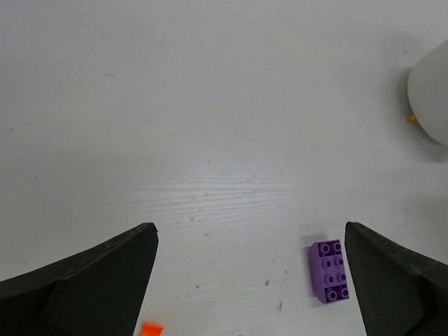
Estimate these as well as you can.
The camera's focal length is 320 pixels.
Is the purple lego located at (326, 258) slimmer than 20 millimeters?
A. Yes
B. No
B. No
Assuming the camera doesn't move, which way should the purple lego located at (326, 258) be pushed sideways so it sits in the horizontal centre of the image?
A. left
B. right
A. left
